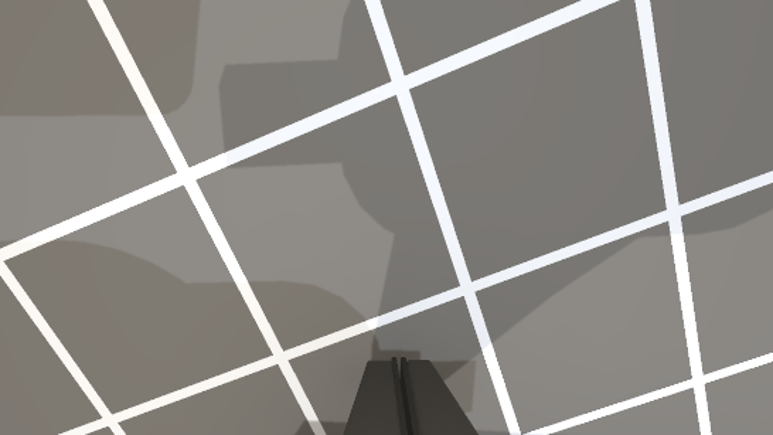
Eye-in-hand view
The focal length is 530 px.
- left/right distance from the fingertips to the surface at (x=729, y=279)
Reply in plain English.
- Looks like 68 mm to the right.
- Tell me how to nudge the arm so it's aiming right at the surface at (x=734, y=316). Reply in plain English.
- Shift 72 mm to the right and 14 mm up.
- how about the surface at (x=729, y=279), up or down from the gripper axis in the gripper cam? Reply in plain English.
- Looks like up.
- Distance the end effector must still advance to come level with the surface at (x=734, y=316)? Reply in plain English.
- 6 mm in the pointing direction.
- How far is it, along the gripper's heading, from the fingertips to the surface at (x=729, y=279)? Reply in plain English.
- 6 mm.
